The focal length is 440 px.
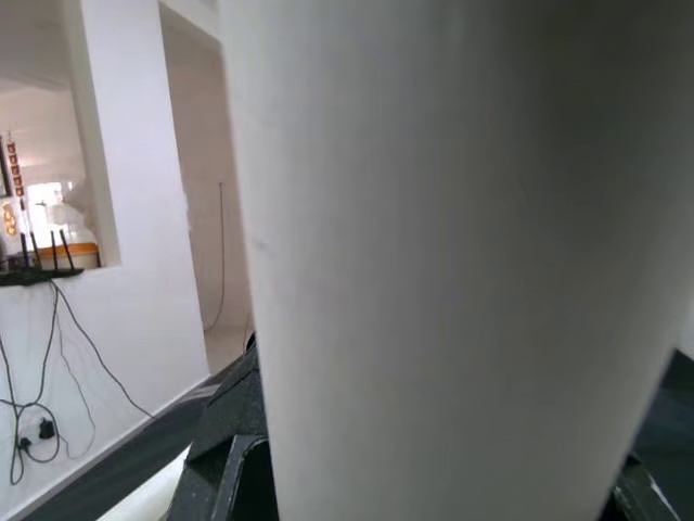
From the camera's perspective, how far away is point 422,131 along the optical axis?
0.149 feet

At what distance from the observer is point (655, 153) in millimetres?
46

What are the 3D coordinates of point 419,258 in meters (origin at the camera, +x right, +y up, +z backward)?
(0.008, 0.000, -0.049)

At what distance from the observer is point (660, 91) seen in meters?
0.044

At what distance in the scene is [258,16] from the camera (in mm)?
48

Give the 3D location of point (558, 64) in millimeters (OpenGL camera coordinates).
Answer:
(21, 19, -43)

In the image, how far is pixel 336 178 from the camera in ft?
0.160

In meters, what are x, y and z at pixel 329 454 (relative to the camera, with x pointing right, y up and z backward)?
(-0.003, -0.027, -0.060)

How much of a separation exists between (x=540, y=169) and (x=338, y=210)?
22 millimetres

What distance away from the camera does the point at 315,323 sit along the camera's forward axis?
0.055m

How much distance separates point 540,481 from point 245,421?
43 millimetres

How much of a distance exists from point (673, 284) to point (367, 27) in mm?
46

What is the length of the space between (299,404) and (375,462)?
0.013 m

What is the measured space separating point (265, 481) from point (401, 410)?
26 millimetres

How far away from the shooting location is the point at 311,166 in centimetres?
4.9

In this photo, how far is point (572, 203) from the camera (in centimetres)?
4.6

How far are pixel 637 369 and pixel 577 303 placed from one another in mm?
15

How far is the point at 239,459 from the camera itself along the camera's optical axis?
0.064 metres
